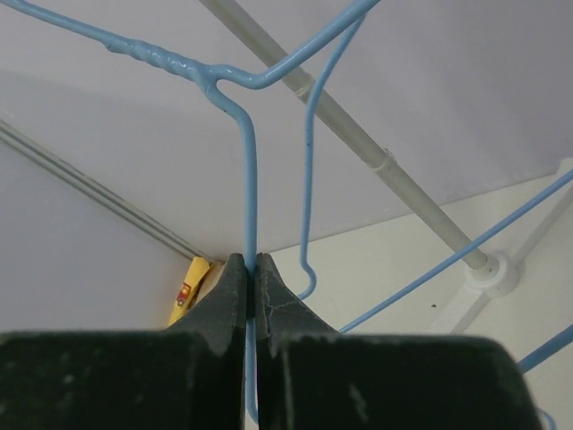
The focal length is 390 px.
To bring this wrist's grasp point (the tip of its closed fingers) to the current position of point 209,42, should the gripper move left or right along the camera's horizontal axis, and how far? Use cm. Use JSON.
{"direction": "left", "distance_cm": 9.5}

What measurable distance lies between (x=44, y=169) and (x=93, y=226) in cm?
17.1

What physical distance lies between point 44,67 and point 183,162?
0.967 feet

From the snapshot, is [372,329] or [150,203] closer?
[372,329]

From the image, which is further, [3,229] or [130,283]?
[130,283]

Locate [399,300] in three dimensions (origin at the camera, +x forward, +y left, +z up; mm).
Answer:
(616, -174, -133)

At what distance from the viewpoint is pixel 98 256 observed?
2.945 ft

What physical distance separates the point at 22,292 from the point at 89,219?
0.22 metres

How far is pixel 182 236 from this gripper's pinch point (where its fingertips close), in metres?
0.92

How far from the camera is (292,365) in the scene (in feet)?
0.11

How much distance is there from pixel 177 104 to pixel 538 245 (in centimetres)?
56.7

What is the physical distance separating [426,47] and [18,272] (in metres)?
0.86

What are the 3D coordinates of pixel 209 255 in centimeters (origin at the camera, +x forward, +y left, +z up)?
(107.5, 21.7, -11.5)

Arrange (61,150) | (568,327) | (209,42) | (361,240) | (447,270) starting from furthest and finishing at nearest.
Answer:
(61,150) > (361,240) > (447,270) > (209,42) > (568,327)

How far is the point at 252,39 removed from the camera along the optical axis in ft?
1.06

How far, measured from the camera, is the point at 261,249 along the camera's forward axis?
96.4 cm

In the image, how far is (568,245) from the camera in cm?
49.3

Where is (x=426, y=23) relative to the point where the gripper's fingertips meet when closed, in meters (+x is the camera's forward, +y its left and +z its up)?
(0.295, -0.169, 0.231)

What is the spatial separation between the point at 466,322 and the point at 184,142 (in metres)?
0.54

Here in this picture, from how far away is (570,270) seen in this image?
0.48 metres

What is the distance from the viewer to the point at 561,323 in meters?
0.45

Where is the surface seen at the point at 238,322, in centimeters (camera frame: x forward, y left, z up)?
(8.4, 1.1, -2.4)

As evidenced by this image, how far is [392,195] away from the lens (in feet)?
2.24

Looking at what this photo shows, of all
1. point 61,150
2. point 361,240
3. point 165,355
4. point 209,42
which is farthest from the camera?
point 61,150

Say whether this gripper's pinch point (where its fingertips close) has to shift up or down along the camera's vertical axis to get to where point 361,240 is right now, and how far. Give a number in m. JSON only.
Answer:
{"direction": "down", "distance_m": 0.032}

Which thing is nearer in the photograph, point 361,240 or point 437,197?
point 437,197

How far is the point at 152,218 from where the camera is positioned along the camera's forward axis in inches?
39.07
